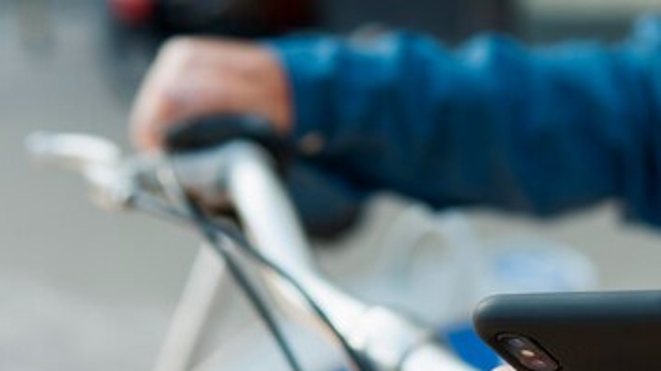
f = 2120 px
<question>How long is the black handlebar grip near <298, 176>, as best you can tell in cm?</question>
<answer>Approximately 11.7 cm</answer>
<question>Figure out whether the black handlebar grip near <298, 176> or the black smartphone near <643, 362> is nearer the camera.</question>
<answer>The black smartphone</answer>
